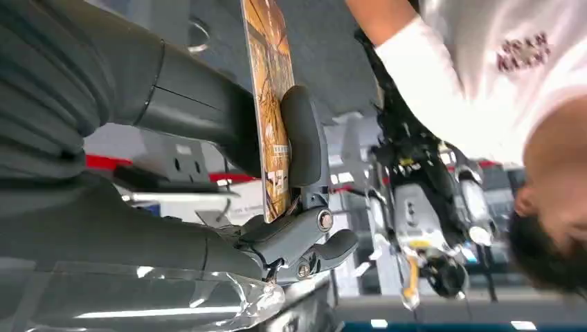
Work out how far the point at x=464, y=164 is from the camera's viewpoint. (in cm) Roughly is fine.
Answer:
121 cm
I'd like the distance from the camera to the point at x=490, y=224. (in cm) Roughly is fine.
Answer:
114 cm
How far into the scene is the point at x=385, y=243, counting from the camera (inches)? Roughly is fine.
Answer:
60 in
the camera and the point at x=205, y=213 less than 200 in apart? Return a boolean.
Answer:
True
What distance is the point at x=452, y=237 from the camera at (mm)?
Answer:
1228 mm
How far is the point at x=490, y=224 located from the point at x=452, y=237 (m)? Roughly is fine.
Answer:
0.15 m
